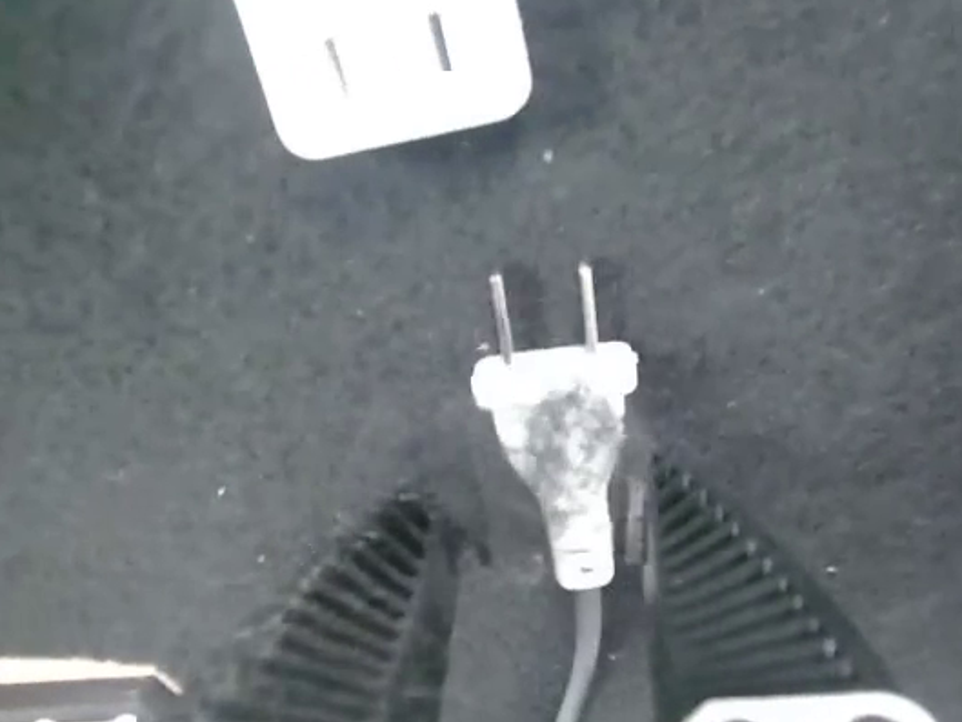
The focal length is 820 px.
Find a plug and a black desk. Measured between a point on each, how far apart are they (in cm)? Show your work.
Plug: at (557, 433), depth ≈ 12.3 cm
Black desk: at (899, 213), depth ≈ 12.0 cm
Gap across the image ≈ 5.9 cm
Depth gap = 12.3 - 12.0 = 0.3 cm
Distance = sqrt(gap across the image^2 + depth gap^2) = sqrt(5.9^2 + 0.3^2) = 5.9 cm
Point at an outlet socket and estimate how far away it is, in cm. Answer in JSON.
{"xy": [382, 40], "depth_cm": 9.3}
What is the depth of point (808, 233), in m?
0.121
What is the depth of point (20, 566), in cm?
14.3
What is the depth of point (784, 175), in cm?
11.8
